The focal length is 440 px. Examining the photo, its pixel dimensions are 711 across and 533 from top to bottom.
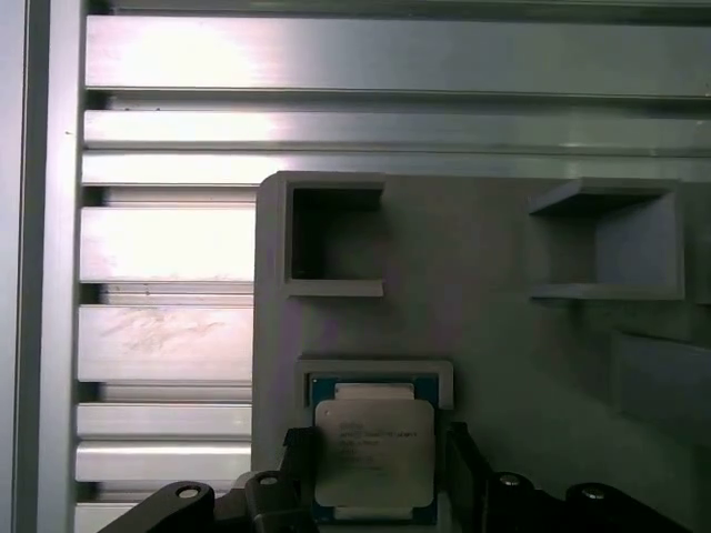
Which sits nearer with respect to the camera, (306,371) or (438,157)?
(306,371)

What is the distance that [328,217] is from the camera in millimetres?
174

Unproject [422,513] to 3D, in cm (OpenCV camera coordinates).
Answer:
(2.5, 8.8, 15.9)

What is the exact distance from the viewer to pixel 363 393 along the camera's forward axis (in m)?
0.158

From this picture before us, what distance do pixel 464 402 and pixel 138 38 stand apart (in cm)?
19.9

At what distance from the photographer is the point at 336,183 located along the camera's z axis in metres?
0.138

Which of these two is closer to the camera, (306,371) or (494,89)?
(306,371)

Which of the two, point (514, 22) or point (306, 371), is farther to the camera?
point (514, 22)

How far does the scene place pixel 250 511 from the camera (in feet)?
0.318

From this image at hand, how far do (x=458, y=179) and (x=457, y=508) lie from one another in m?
0.117

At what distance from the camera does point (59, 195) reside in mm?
179

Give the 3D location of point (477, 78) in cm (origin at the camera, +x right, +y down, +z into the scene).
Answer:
(5.2, -8.1, 18.3)

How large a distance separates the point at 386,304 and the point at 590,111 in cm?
11.9

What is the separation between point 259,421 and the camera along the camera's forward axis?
0.558ft

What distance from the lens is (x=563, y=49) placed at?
0.184 metres

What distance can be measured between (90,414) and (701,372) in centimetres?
21.9

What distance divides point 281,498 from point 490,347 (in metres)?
0.104

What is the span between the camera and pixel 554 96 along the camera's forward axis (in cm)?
18.4

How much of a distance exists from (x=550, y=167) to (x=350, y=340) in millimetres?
110

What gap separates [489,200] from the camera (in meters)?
0.175

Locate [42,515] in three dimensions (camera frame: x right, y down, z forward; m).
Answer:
(-0.125, 0.098, 0.175)
